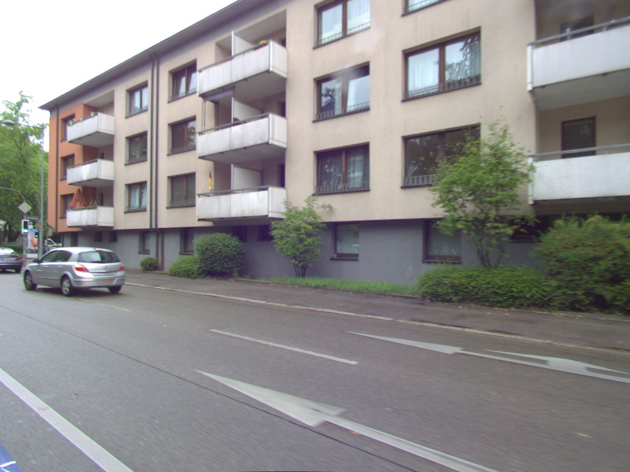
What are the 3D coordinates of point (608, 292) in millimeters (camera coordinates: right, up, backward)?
(6049, -1144, -8594)

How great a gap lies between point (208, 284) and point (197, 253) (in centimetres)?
482

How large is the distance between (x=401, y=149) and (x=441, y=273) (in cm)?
429

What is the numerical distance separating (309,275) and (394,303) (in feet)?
17.6

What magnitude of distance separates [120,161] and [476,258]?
20.5 m

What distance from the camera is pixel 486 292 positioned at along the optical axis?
10.1 meters

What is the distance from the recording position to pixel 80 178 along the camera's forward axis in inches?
940

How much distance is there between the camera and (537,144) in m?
11.0

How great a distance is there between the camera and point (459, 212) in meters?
11.8

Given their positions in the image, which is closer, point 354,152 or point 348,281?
point 348,281

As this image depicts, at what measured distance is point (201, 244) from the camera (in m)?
17.0

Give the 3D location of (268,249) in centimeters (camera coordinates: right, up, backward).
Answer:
(-198, -56, -1663)

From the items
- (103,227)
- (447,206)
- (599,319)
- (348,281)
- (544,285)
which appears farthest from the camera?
(103,227)

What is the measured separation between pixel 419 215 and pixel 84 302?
10.2 meters

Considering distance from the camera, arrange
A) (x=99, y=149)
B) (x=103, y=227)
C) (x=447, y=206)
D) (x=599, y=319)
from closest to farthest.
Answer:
(x=599, y=319) < (x=447, y=206) < (x=103, y=227) < (x=99, y=149)

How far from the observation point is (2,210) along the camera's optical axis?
43879mm

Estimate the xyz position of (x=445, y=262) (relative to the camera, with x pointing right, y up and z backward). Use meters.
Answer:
(4.02, -0.82, -12.52)

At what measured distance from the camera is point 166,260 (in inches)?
818

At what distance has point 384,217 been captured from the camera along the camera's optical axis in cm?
1324

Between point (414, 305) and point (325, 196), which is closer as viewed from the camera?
point (414, 305)

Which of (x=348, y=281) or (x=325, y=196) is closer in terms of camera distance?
(x=348, y=281)

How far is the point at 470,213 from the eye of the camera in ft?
33.0

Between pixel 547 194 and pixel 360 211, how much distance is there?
557 cm
